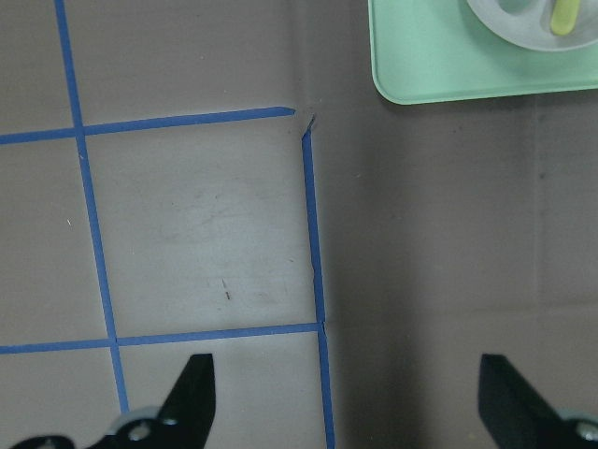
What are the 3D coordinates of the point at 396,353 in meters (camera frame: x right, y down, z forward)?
(0.103, 0.148, 0.501)

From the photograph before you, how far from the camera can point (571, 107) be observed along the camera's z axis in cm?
44.7

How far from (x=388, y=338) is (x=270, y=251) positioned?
167mm

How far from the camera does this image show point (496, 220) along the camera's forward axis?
1.543 ft

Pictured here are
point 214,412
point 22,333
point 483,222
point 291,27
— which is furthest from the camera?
point 22,333

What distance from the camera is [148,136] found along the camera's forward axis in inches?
18.10

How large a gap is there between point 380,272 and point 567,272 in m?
0.205

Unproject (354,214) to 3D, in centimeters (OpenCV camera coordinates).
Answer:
(5.2, -1.0, 47.2)

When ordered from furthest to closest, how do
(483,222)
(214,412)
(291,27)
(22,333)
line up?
(22,333) → (483,222) → (291,27) → (214,412)

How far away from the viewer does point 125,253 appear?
48.4cm

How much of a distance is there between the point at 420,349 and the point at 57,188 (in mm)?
441

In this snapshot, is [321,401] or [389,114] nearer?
[389,114]

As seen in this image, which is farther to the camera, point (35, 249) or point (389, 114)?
point (35, 249)

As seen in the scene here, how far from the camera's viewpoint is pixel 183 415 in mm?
100

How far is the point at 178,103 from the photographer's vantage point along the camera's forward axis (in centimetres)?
45.3

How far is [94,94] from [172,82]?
8.3cm

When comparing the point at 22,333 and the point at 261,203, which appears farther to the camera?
the point at 22,333

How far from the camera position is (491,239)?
47.4 cm

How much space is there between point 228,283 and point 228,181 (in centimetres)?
11.4

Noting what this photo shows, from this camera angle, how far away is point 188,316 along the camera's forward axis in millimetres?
497

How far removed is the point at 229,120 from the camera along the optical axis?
1.493 ft

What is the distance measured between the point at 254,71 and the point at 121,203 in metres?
0.200

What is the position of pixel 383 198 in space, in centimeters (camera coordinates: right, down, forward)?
(8.2, -2.7, 46.9)
